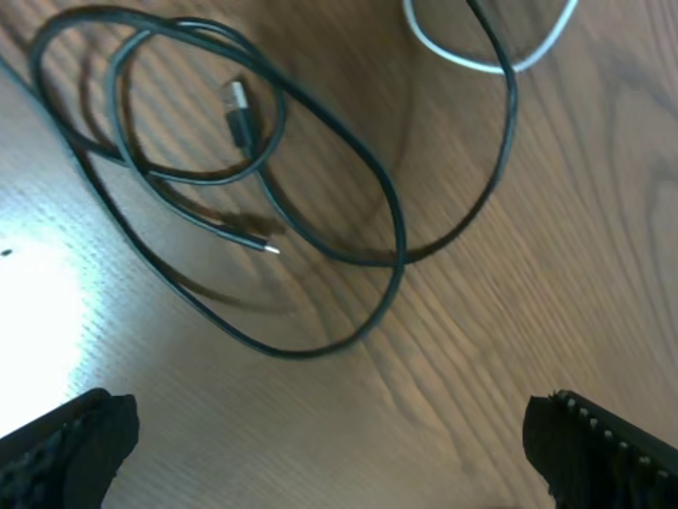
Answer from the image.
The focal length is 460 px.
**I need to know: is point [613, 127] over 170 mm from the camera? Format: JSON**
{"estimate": true}

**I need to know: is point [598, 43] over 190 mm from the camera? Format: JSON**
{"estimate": true}

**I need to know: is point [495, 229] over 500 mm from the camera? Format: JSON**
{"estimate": false}

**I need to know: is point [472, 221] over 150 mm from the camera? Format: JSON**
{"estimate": true}

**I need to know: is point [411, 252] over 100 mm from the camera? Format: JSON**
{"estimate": true}

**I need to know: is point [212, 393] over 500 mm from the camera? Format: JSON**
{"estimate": false}

